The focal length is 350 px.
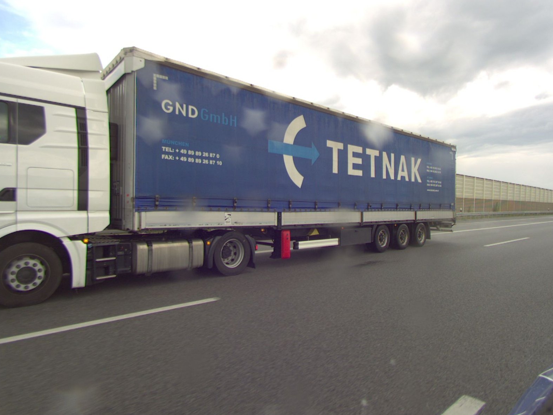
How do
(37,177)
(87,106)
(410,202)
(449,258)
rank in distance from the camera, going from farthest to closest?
(410,202), (449,258), (87,106), (37,177)

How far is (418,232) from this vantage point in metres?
12.8

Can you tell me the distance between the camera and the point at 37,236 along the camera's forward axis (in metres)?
5.07

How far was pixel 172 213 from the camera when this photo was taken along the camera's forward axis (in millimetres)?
6421

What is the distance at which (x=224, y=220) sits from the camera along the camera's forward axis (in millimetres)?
7128

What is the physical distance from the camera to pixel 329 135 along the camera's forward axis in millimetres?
9393

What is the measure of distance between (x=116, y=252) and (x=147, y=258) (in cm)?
57

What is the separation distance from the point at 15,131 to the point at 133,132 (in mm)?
1691

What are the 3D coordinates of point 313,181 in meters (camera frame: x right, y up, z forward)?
(0.97, 0.66, 9.04)

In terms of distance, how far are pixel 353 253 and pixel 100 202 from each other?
723 centimetres

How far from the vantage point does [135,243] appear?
19.9ft

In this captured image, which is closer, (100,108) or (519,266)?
(100,108)

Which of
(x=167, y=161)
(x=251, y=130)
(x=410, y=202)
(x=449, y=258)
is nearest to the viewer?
(x=167, y=161)

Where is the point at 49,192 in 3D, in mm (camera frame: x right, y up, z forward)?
(-3423, 217, 5181)

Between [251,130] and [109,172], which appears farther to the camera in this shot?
[251,130]

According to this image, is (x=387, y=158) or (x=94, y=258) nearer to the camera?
(x=94, y=258)

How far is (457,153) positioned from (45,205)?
14788mm

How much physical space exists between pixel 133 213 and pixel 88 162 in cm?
108

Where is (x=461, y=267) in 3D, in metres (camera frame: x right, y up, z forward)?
(4.41, -1.37, 8.39)

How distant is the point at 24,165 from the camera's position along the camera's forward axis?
4990 mm

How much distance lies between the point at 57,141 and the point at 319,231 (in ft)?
20.7

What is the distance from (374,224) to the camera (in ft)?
36.3

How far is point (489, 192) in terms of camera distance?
177ft
